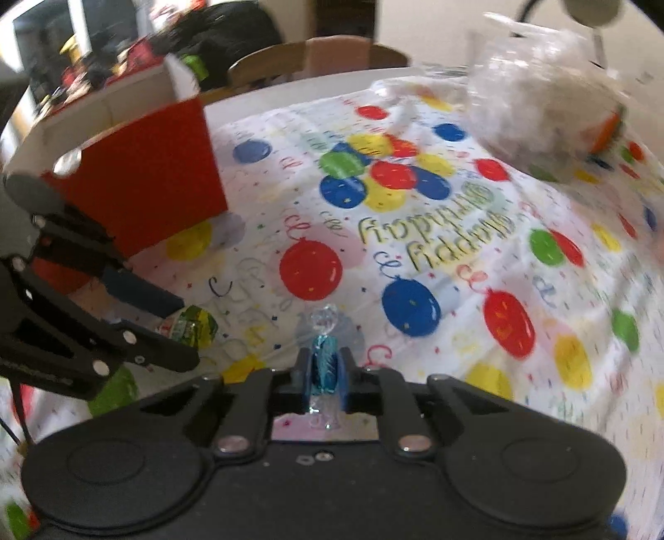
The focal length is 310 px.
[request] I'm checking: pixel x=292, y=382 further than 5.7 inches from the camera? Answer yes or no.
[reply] No
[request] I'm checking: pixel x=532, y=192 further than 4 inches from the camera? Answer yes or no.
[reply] Yes
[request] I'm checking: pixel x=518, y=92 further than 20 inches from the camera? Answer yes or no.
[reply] No
